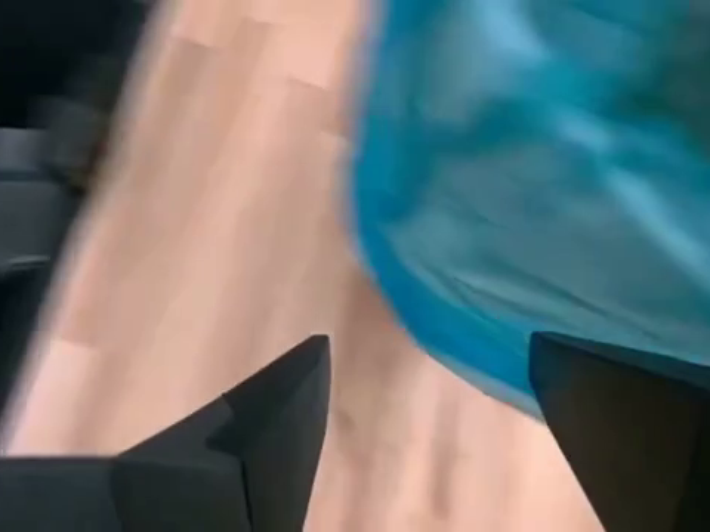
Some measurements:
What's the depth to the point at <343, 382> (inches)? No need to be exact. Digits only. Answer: 14
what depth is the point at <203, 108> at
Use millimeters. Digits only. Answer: 376
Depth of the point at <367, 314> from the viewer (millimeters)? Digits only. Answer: 375
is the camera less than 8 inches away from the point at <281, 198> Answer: no
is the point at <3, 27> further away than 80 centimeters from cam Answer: no
